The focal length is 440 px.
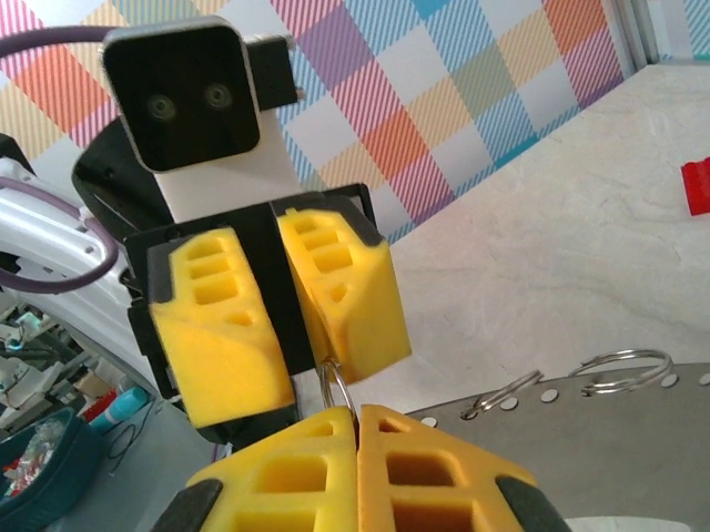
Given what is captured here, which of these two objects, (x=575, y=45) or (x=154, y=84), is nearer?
(x=154, y=84)

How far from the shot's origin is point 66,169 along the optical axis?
0.637 m

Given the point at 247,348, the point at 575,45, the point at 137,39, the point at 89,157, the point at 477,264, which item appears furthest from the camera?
the point at 575,45

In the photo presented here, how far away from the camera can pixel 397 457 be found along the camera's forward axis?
2.81 inches

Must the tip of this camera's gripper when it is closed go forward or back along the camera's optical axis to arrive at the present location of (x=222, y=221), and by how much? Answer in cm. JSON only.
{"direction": "forward", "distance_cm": 6.2}

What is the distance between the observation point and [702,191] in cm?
41.7

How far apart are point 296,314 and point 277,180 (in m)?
0.052

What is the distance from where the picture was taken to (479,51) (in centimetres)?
68.2

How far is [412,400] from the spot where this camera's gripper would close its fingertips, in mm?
387

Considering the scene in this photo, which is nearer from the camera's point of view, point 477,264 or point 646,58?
point 477,264

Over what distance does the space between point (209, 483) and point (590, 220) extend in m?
0.539

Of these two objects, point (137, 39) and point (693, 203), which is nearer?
point (137, 39)

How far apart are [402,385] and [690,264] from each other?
29.8 centimetres

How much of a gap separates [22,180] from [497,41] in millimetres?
663

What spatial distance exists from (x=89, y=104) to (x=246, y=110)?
1.952 ft

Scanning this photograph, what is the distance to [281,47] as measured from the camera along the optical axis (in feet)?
0.472

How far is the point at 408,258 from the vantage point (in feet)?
2.191

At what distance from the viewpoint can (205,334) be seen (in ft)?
0.307

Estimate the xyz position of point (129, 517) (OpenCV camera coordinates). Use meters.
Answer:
(-0.300, 0.340, 0.588)

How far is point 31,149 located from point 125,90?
63.1cm

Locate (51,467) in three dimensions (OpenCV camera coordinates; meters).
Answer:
(-0.454, 0.304, 0.658)

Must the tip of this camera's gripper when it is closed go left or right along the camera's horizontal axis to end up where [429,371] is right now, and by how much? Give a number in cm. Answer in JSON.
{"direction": "right", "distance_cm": 8.6}

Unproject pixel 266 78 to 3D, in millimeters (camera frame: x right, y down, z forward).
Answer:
(-28, -64, 147)

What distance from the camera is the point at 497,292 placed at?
0.505 m

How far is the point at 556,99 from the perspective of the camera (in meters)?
0.740

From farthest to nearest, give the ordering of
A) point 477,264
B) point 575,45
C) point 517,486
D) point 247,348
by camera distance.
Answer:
point 575,45 → point 477,264 → point 247,348 → point 517,486

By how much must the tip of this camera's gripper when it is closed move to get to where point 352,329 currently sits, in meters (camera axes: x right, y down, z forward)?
(-0.001, -0.022, 0.000)
